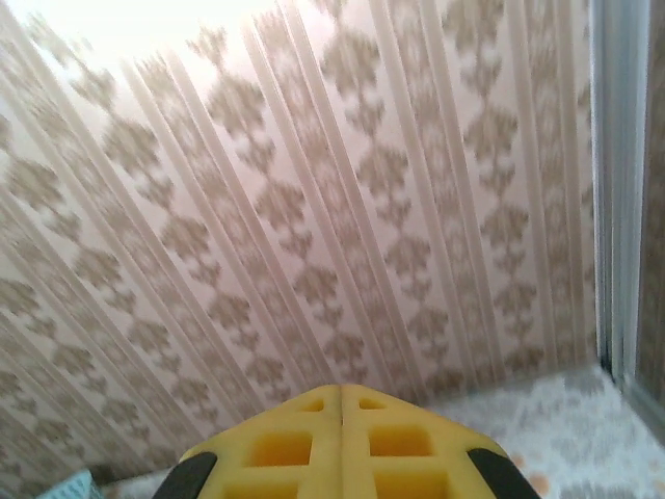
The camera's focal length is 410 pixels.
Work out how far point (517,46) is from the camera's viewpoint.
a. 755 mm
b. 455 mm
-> b
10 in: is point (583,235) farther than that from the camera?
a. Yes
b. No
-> a
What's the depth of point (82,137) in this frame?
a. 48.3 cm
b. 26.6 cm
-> a
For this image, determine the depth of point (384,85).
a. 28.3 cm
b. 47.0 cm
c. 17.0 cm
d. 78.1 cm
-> b
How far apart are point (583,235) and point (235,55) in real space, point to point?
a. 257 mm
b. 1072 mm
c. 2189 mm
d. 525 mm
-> d
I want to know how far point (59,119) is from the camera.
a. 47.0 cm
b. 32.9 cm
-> a
